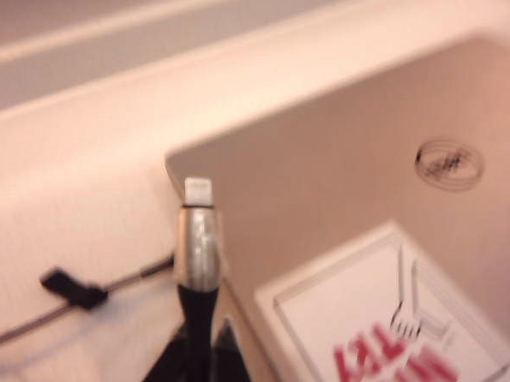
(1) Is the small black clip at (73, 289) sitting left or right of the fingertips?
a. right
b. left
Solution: b.
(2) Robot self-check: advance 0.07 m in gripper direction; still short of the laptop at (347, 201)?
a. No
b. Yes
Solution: b.
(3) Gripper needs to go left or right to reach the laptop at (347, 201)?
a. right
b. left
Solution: a.
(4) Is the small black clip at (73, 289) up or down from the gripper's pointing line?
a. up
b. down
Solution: b.
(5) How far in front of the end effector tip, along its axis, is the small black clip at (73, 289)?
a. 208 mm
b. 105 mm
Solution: b.
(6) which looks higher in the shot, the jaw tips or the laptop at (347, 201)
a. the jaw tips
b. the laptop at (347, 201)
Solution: b.
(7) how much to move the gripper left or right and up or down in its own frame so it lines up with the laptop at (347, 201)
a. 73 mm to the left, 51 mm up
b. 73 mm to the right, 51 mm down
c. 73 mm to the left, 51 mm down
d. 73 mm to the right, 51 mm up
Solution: b.
